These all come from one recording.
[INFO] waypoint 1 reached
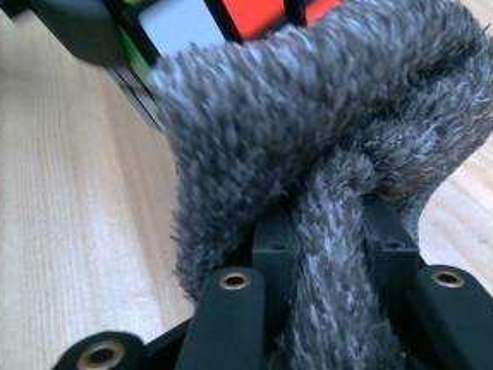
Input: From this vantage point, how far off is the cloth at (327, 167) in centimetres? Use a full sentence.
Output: From the lens, the cloth at (327, 167) is about 8.7 centimeters away.
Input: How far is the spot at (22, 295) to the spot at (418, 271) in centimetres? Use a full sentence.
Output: The real-world distance between the spot at (22, 295) and the spot at (418, 271) is approximately 17.3 centimeters.
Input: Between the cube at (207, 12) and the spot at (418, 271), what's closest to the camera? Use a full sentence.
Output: Of the cube at (207, 12) and the spot at (418, 271), the shallower in depth is the spot at (418, 271).
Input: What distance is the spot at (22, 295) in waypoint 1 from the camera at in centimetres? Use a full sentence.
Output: The camera depth at the spot at (22, 295) in waypoint 1 is 17.6 centimeters.
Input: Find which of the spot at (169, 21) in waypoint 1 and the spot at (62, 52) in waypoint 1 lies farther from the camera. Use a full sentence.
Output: Comparing how far the spot at (169, 21) in waypoint 1 and the spot at (62, 52) in waypoint 1 are from the camera, the farther is the spot at (62, 52) in waypoint 1.
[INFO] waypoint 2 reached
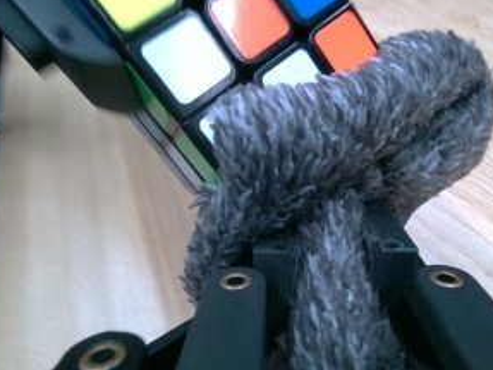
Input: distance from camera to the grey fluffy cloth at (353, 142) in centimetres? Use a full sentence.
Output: The depth of the grey fluffy cloth at (353, 142) is 8.1 centimeters.
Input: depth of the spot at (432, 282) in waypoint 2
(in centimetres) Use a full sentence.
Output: The estimated depth of the spot at (432, 282) in waypoint 2 from the camera is 6.5 centimeters.
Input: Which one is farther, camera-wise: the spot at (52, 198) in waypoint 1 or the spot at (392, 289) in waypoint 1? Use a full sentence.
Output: For the spot at (52, 198) in waypoint 1 versus the spot at (392, 289) in waypoint 1, the deeper object is the spot at (52, 198) in waypoint 1.
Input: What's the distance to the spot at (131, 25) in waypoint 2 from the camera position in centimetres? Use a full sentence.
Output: The distance from the camera to the spot at (131, 25) in waypoint 2 comes out to 11.9 centimeters.
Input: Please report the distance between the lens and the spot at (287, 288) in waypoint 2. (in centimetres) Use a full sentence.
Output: Relative to the camera, the spot at (287, 288) in waypoint 2 sits at a depth of 7.6 centimeters.
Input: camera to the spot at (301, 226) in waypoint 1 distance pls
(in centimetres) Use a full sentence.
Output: Looking through the camera, the spot at (301, 226) in waypoint 1 is about 8.3 centimeters away.
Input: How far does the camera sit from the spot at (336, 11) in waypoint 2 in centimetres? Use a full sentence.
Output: The depth of the spot at (336, 11) in waypoint 2 is 13.1 centimeters.
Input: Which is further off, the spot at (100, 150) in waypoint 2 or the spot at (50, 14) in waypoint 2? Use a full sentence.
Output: Comparing the spot at (50, 14) in waypoint 2 and the spot at (100, 150) in waypoint 2, the more distant object is the spot at (100, 150) in waypoint 2.
